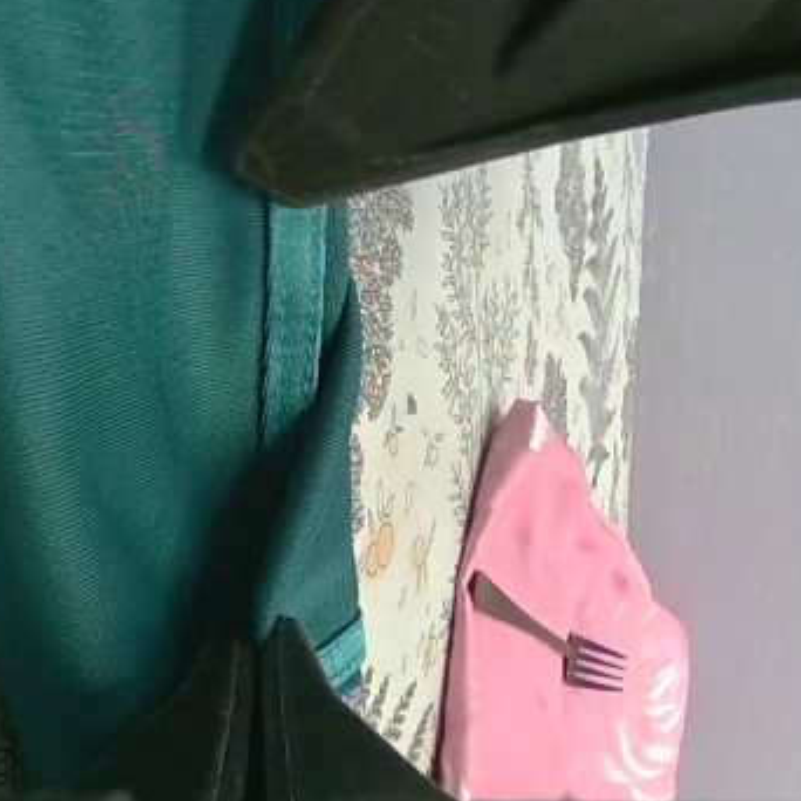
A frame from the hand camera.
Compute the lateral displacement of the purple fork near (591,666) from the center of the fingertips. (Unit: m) Roughly 0.157 m right for the purple fork near (591,666).
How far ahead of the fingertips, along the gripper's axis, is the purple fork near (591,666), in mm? 150 mm ahead.
